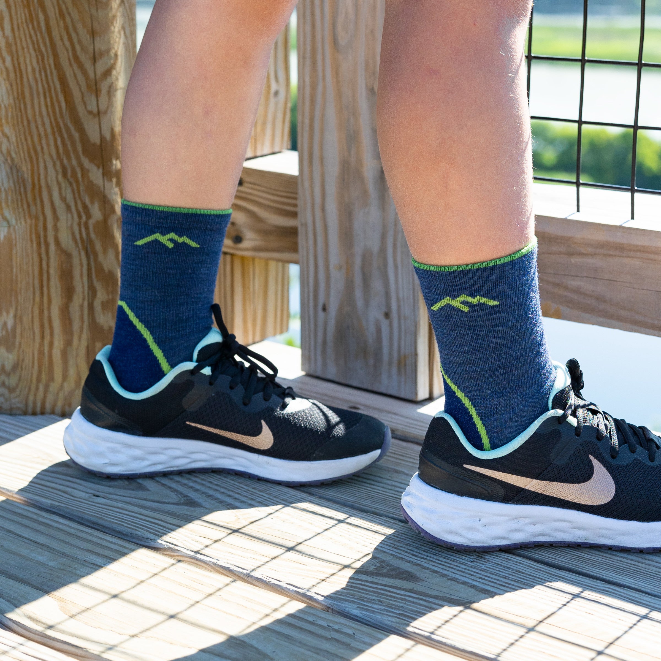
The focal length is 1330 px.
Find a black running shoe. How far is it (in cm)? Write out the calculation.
Pixel: (217, 421)
Opposite edges: (75, 413), (389, 434)
Size in the image = sqrt((389 - 75)^2 + (434 - 413)^2) = 315 px
Real size ≈ 26.7 cm
Depth = focal length * real size / size in the image = 1330 * 26.7 / 315 = 112.7 cm
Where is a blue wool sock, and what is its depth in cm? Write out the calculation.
Pixel: (490, 344)
Opposite edges: (481, 263), (502, 443)
Size in the image = sqrt((502 - 481)^2 + (443 - 263)^2) = 181 px
Real size ≈ 13.6 cm
Depth = focal length * real size / size in the image = 1330 * 13.6 / 181 = 99.9 cm
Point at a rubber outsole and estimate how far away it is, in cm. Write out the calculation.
Pixel: (242, 473)
Opposite edges: (73, 463), (385, 455)
Size in the image = sqrt((385 - 73)^2 + (463 - 455)^2) = 312 px
Real size ≈ 26.7 cm
Depth = focal length * real size / size in the image = 1330 * 26.7 / 312 = 113.8 cm
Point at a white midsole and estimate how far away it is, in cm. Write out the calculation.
Pixel: (188, 457)
Opposite edges: (64, 443), (368, 465)
Size in the image = sqrt((368 - 64)^2 + (465 - 443)^2) = 305 px
Real size ≈ 25.9 cm
Depth = focal length * real size / size in the image = 1330 * 25.9 / 305 = 112.9 cm
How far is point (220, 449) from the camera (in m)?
1.135
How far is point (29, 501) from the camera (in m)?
1.088
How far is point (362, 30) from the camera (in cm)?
124.1
